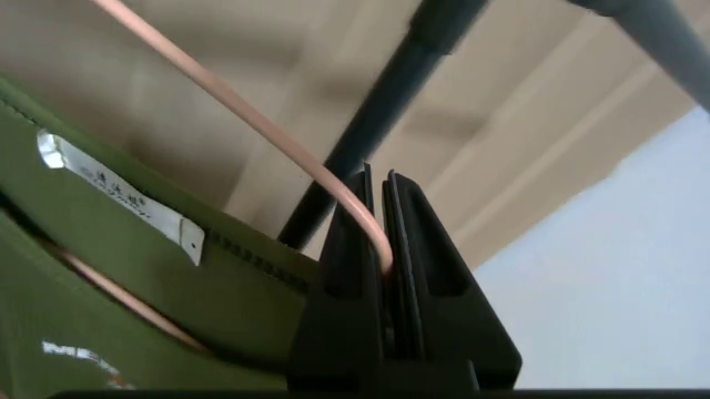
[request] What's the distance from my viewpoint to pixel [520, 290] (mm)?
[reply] 1006 mm
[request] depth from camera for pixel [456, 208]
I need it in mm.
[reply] 831 mm
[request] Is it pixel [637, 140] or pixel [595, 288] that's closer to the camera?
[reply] pixel [637, 140]
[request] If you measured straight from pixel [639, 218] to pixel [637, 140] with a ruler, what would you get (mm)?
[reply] 179 mm
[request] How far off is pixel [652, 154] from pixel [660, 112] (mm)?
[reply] 104 mm
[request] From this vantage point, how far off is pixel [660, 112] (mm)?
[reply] 694 mm
